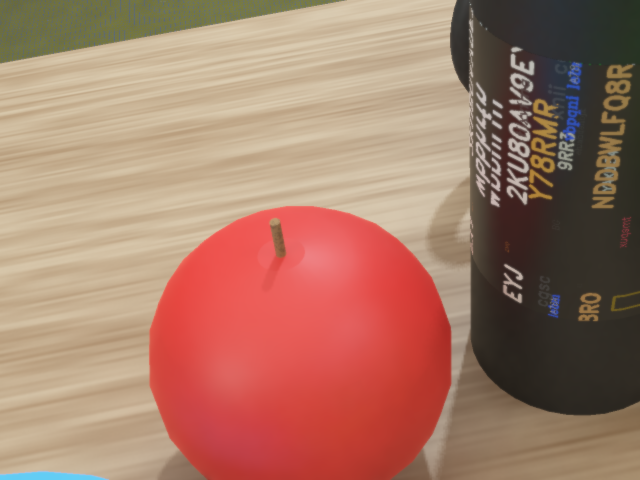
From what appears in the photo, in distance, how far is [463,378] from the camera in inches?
10.61

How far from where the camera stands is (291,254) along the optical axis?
0.694 feet

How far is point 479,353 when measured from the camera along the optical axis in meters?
0.269

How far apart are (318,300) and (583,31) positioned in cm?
7.9

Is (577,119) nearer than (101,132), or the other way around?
(577,119)

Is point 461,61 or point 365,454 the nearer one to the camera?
point 365,454

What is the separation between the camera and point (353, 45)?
1.363ft

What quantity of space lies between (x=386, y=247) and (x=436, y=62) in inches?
7.78

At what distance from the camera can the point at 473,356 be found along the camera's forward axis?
0.903ft

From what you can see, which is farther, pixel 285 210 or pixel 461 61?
pixel 461 61

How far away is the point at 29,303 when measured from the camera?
0.315 meters

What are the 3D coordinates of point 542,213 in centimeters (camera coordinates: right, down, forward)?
(5.2, -0.6, 21.0)

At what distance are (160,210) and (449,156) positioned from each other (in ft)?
0.369

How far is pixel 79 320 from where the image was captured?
0.306 meters

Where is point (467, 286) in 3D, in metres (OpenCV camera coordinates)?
(0.048, 0.015, 0.297)

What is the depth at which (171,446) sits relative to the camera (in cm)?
26.4

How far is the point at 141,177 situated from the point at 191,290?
15.6 cm

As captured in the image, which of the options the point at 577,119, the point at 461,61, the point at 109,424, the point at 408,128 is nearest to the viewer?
the point at 577,119

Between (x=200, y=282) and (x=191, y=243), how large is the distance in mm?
116

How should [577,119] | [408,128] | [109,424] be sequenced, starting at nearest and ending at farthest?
[577,119]
[109,424]
[408,128]

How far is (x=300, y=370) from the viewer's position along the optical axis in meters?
0.198

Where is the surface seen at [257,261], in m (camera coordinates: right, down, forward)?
(-0.015, 0.005, 0.211)

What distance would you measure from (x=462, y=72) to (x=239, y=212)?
0.096 metres
